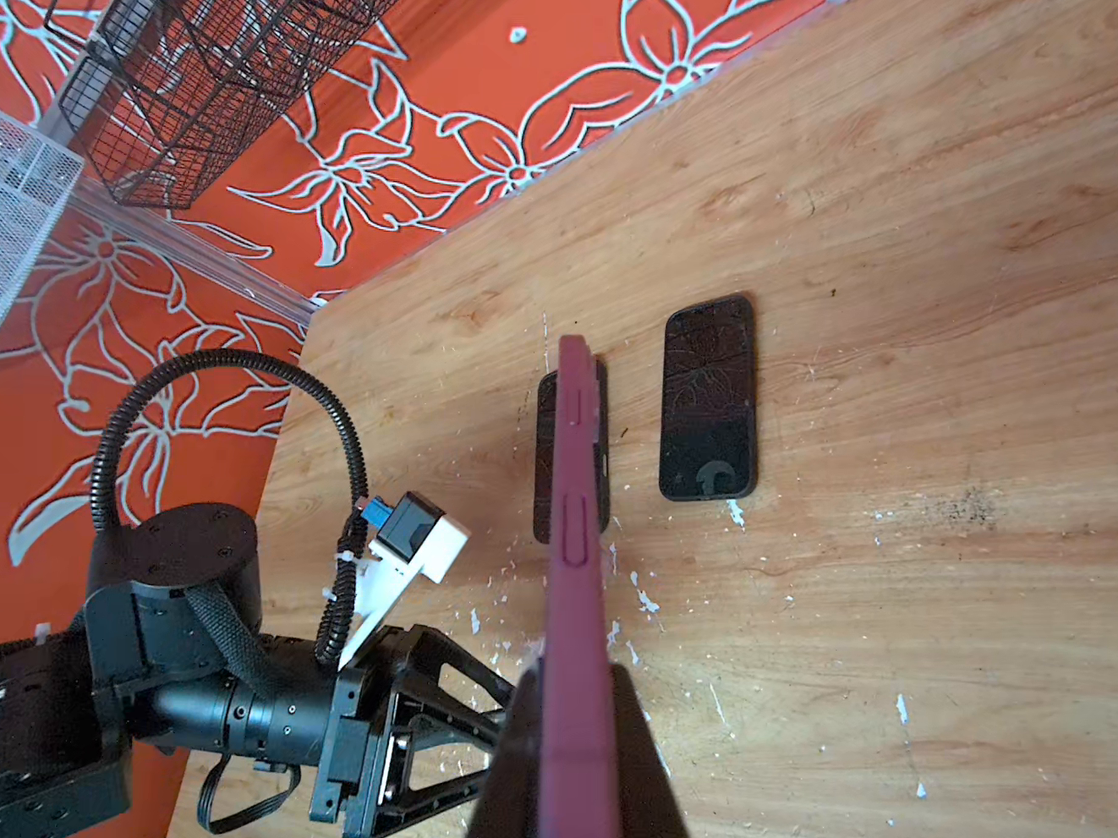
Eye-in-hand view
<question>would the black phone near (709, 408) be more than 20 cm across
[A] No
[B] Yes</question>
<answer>A</answer>
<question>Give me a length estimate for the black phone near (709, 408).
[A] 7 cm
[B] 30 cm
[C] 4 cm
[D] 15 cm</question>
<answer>D</answer>
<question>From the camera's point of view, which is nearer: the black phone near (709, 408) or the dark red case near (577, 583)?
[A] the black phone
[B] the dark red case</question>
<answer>B</answer>
